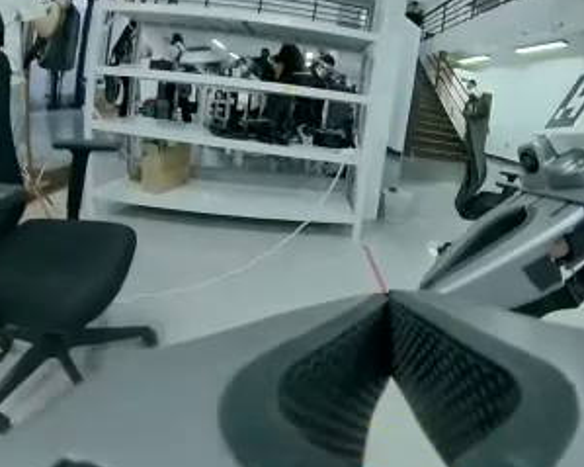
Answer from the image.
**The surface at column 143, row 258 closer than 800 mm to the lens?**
no

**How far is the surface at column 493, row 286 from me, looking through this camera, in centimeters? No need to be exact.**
15 cm

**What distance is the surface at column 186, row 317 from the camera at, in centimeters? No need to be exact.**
135 cm

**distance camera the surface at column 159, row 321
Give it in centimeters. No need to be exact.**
131 cm

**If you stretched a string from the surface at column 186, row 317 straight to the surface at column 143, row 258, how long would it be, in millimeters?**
531 mm

